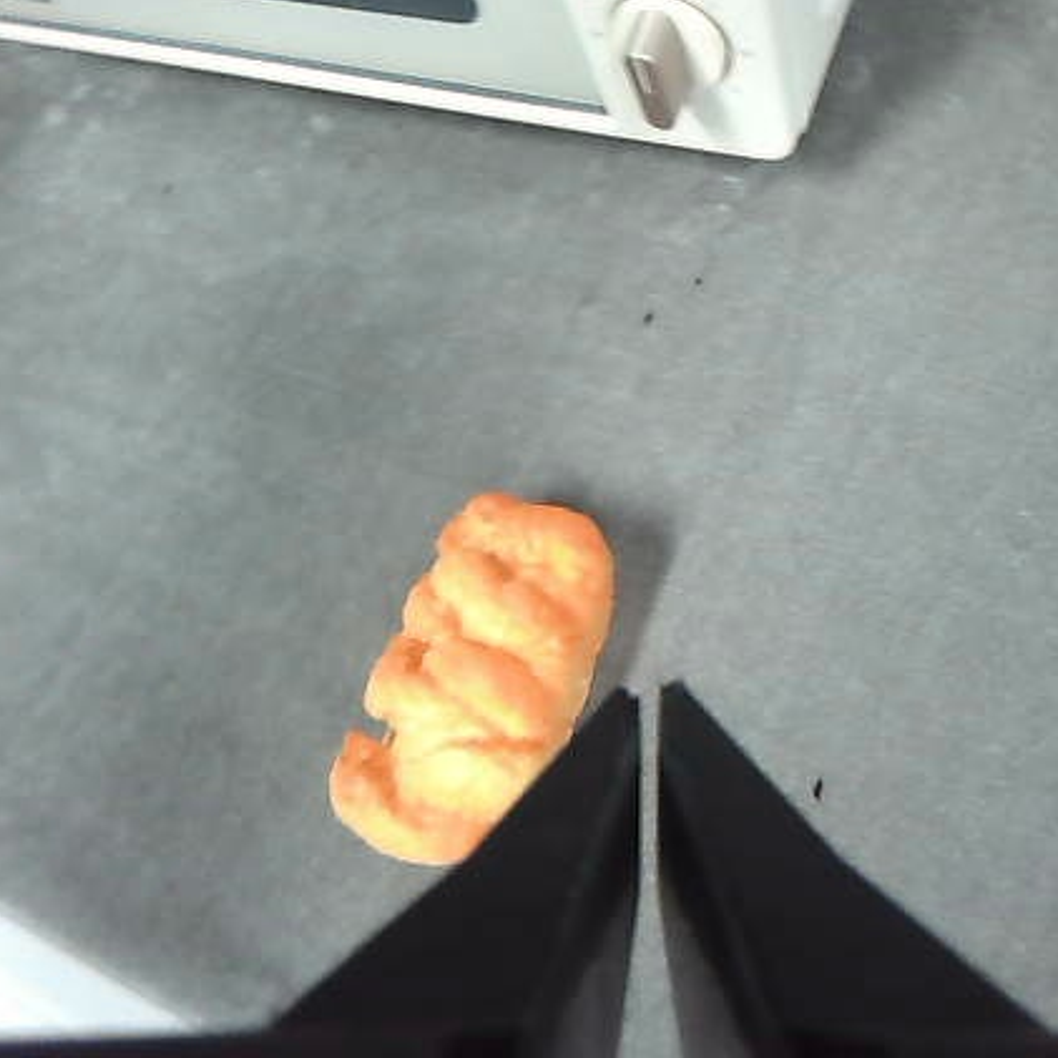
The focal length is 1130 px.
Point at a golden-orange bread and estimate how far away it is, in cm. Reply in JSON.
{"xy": [481, 682], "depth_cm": 31.2}
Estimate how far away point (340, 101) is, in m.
0.465
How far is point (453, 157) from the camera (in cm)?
44.1
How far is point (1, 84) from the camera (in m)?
0.516
